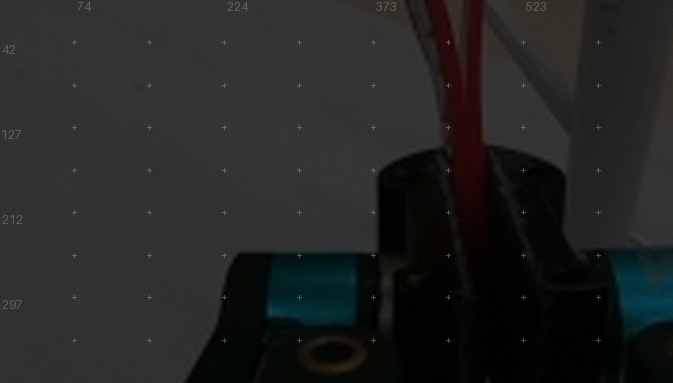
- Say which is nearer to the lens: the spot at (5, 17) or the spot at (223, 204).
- Looks like the spot at (223, 204).
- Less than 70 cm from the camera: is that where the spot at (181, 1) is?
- yes
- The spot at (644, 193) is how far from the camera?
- I'd estimate 29.5 cm.
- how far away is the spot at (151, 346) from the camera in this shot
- Somewhere near 28.2 cm.
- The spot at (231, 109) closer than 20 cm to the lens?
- no
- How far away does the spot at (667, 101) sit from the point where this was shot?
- Its depth is about 34.4 cm.
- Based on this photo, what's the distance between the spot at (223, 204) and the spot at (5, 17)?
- 18.2 cm
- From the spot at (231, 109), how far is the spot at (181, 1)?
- Estimated: 8.5 cm.
